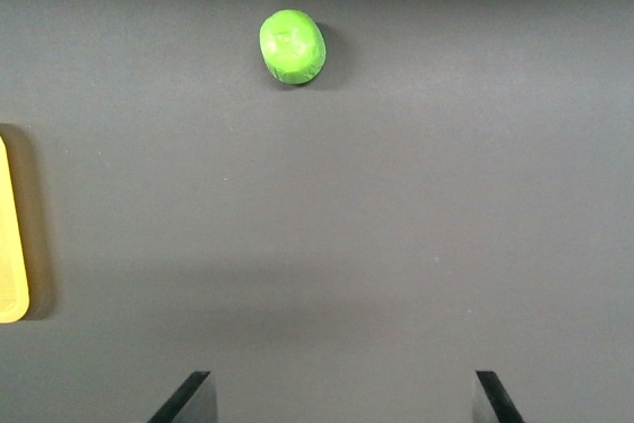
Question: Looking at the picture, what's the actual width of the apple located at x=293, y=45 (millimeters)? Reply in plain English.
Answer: The span of the apple located at x=293, y=45 from edge to edge is 73mm.

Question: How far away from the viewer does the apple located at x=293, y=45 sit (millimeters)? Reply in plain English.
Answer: Relative to the camera, the apple located at x=293, y=45 sits at a depth of 456mm.

